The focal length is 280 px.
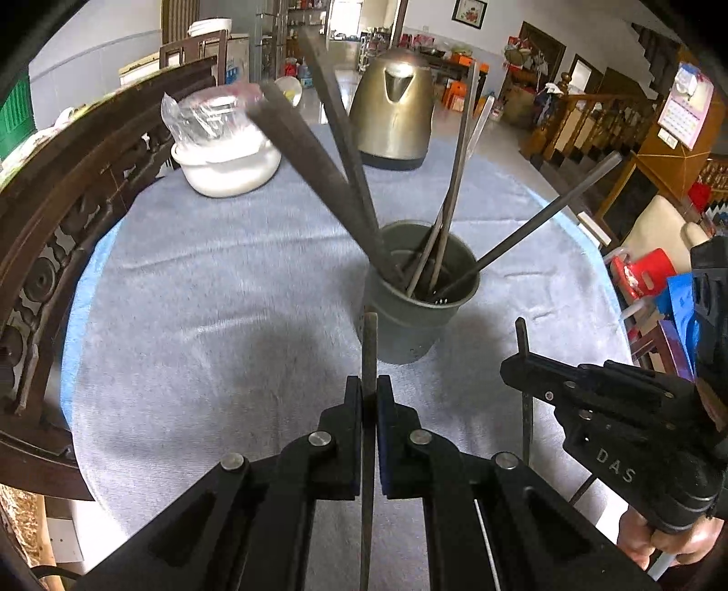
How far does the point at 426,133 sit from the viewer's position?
0.407m

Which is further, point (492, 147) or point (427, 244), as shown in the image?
point (492, 147)

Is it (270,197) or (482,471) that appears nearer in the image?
(482,471)

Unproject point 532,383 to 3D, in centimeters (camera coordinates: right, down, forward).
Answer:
(9.4, 3.9, 13.1)

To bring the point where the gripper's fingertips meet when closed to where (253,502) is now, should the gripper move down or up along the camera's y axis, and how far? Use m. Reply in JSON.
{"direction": "down", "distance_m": 0.018}

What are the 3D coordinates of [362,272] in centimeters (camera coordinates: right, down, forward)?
(-0.1, -4.3, 30.3)

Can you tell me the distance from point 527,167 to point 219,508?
122.97 inches

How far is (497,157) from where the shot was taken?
84.26 inches

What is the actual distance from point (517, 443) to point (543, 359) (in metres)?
0.133

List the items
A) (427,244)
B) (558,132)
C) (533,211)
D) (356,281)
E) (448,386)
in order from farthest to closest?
(558,132), (533,211), (356,281), (448,386), (427,244)

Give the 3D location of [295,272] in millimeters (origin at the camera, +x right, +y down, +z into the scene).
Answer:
(-73, -43, 291)

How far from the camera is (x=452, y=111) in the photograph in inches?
114.45

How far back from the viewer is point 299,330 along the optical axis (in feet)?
0.837

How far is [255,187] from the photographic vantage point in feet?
1.190

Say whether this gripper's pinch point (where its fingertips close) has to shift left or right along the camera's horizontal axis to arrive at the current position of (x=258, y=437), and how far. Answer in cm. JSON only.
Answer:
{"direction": "left", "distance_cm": 8.4}

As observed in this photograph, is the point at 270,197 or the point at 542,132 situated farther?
the point at 542,132

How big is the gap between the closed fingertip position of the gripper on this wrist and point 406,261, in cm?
12.3

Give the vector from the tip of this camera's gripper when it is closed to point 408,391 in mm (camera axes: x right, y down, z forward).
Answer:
(40, 35, 107)

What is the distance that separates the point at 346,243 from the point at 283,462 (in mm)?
286

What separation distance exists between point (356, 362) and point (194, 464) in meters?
0.172

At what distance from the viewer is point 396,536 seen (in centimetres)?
16.6

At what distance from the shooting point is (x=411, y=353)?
9.12 inches

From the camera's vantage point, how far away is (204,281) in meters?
0.269

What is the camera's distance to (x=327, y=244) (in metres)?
0.320

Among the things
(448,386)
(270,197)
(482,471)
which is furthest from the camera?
(270,197)

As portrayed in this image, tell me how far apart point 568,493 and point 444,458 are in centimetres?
27.3

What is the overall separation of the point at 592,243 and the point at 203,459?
2.269ft
